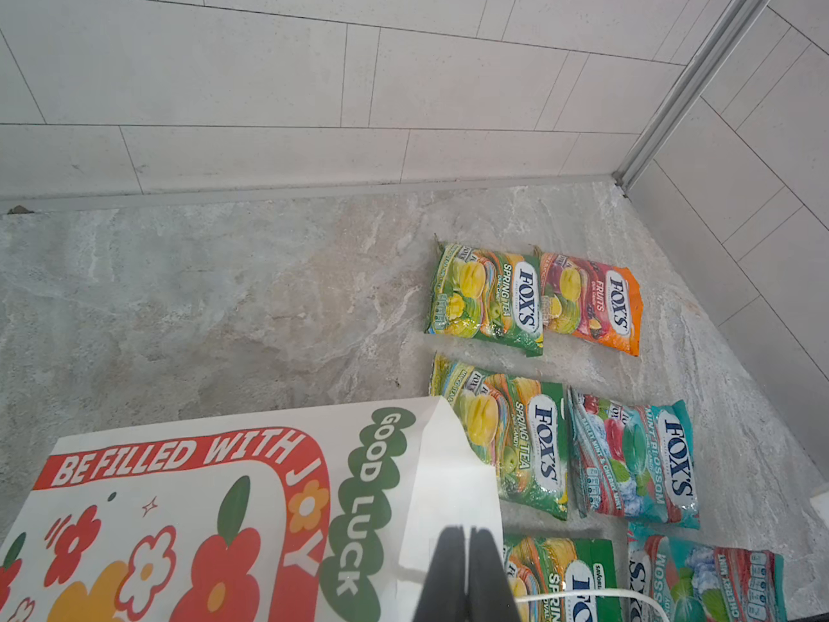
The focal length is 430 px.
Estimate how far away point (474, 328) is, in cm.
52.7
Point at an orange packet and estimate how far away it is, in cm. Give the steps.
Pixel: (593, 296)
Edge pixels: (542, 291), (641, 314)
Size in pixels = sqrt((641 - 542)^2 + (314 - 291)^2) = 102 px
Real size ≈ 14.7 cm
Depth = focal length * real size / size in pixels = 430 * 14.7 / 102 = 62.0 cm
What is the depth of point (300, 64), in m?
0.48
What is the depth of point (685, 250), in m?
0.77
